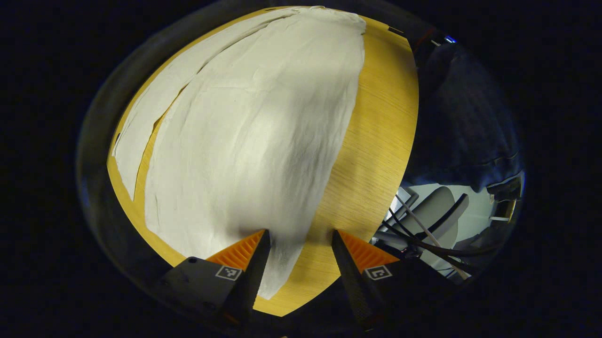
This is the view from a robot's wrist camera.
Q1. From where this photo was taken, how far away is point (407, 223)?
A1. 431mm

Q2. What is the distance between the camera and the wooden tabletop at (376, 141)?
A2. 138mm

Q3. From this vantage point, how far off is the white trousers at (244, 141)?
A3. 145mm

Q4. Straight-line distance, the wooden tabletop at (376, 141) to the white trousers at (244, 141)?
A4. 136mm

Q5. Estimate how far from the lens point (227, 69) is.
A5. 144mm

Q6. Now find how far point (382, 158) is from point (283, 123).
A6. 108mm

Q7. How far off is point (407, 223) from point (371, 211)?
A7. 471mm

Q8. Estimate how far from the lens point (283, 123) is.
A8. 143mm

